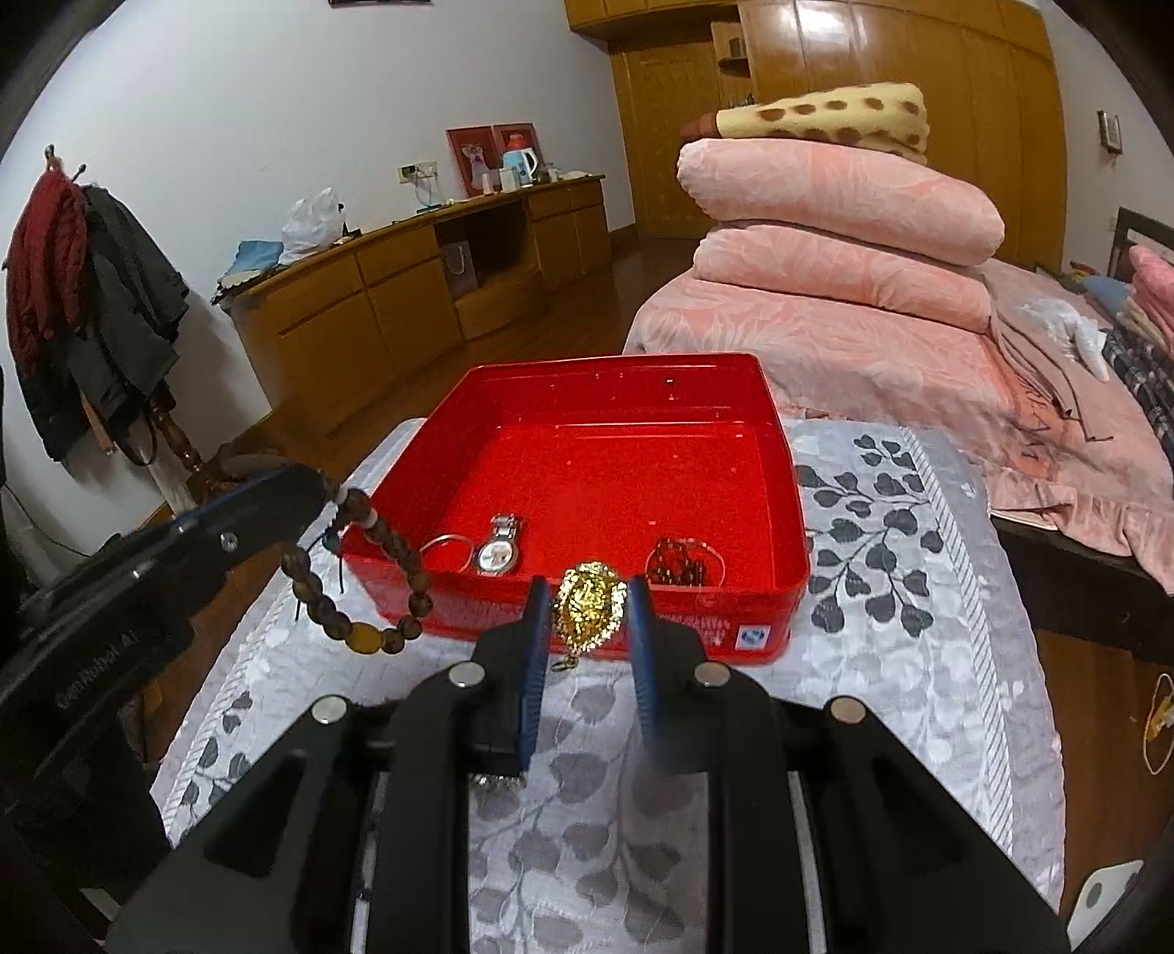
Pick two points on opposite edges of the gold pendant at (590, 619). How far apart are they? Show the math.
True size ≈ 2.5 cm
Edge pixels: (590, 562), (590, 651)
Size in pixels = 651 − 562 = 89 px
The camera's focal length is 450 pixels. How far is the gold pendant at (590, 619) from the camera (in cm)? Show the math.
Distance from the camera = focal length × true size ÷ size in pixels = 450 × 2.5 ÷ 89 = 12.6 cm
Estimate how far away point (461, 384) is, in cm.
36.4
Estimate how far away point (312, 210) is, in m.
1.156
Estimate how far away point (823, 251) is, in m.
0.660
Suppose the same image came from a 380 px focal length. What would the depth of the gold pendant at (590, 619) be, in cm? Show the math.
Distance from the camera = focal length × true size ÷ size in pixels = 380 × 2.5 ÷ 89 = 10.7 cm
